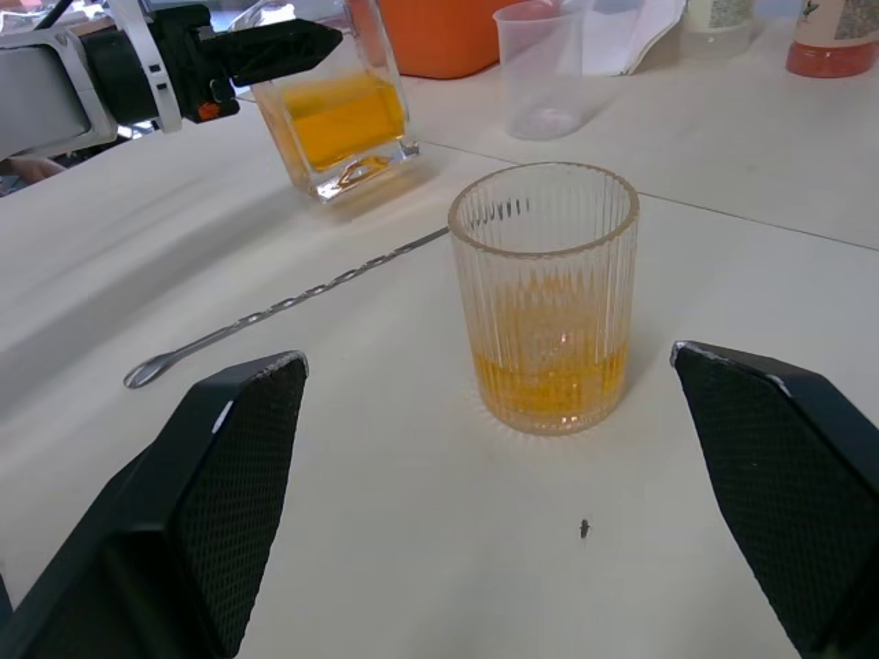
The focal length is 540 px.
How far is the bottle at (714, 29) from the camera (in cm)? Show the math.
Physical size ≈ 6.1 cm
Edge pixels: (681, 29), (750, 29)
Size in pixels = 750 - 681 = 69 px
Depth = focal length · physical size / size in pixels = 540 · 6.1 / 69 = 47.7 cm
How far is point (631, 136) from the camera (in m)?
0.422
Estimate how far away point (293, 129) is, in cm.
35.3
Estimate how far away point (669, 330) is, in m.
0.259
